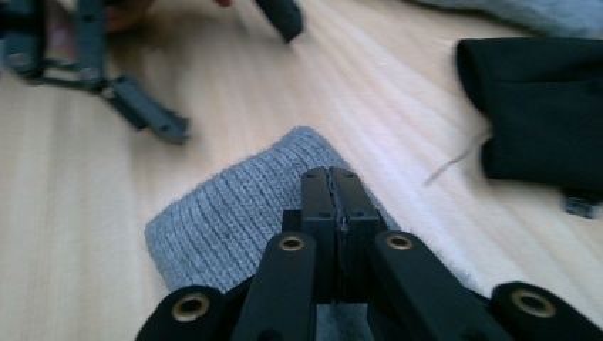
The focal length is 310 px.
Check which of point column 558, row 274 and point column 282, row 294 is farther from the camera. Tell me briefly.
Farther: point column 558, row 274
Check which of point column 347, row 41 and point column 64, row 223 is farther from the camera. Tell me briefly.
Farther: point column 347, row 41
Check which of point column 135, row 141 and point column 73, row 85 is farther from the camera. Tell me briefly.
Farther: point column 135, row 141
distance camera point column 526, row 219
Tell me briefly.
128 millimetres from the camera.
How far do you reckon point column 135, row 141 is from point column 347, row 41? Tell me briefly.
They're about 139 millimetres apart.
